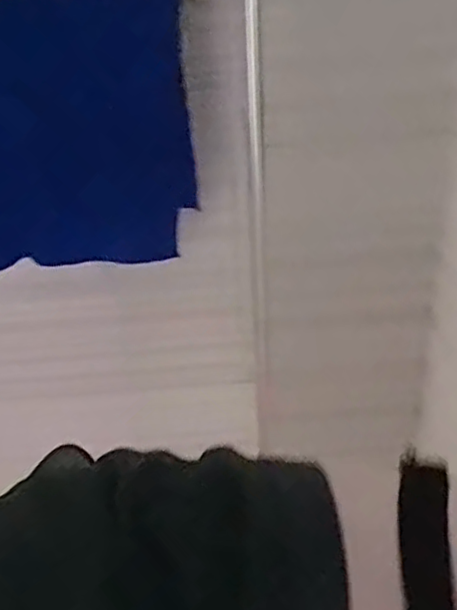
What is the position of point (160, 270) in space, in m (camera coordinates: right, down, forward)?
(-0.095, -0.048, 0.940)

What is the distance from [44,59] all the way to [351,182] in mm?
353

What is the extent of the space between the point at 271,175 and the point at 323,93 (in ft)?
0.28

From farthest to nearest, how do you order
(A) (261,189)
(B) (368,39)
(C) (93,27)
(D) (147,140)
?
1. (D) (147,140)
2. (C) (93,27)
3. (A) (261,189)
4. (B) (368,39)

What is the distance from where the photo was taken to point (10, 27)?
2.202 feet

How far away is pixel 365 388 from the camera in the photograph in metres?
0.75

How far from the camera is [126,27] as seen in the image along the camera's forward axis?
70.1 cm

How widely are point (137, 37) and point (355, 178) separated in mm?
287

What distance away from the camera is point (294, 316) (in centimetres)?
71.2

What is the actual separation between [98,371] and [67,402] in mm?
70

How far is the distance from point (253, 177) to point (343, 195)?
3.41 inches

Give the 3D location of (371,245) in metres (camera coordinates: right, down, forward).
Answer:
(0.142, -0.059, 0.671)

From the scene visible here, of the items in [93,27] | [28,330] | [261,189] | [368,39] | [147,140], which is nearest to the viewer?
[368,39]

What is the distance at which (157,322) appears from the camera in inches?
38.54

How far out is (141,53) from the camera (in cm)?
72.3

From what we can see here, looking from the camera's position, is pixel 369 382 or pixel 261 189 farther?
pixel 369 382

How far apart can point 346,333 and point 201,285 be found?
299mm

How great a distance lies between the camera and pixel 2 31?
670 millimetres

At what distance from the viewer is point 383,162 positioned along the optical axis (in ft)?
2.02

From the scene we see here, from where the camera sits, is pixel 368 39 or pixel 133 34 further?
pixel 133 34

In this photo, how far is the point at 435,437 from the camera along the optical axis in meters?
0.77

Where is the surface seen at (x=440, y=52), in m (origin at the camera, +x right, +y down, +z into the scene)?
(0.180, -0.213, 0.566)

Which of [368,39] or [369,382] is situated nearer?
[368,39]
